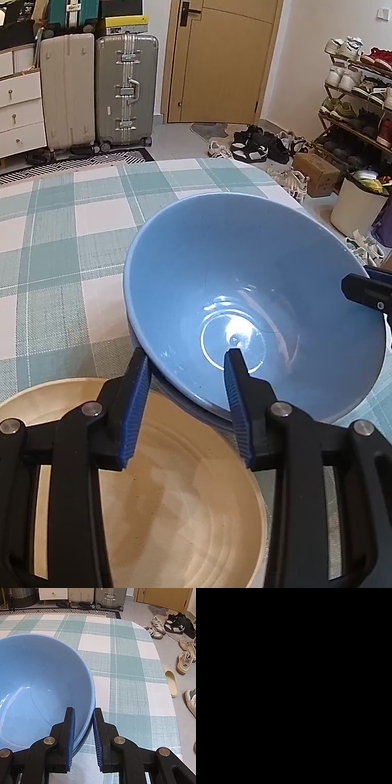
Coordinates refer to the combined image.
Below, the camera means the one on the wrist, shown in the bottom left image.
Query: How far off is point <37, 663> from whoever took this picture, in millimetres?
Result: about 199 mm
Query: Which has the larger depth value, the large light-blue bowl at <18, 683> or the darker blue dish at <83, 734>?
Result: the large light-blue bowl
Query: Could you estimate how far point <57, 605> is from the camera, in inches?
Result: about 67.7 in
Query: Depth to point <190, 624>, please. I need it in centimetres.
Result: about 153.1 cm
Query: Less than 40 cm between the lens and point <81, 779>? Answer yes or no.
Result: yes
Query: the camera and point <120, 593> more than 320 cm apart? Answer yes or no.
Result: no
